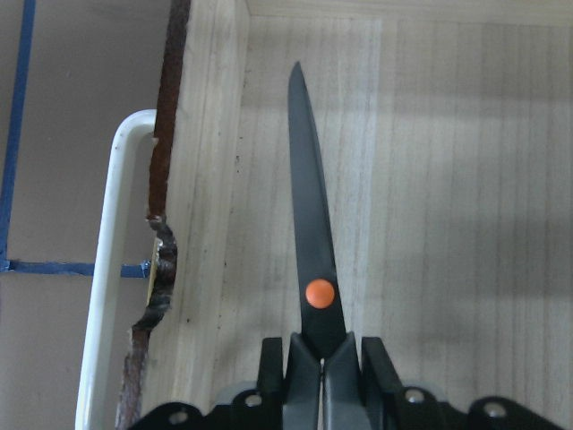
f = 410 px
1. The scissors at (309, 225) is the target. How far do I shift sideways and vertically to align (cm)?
left by 0.5; up by 5.4
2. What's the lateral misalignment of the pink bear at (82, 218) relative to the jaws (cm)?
No pink bear in view
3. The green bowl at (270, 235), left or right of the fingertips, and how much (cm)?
No green bowl visible
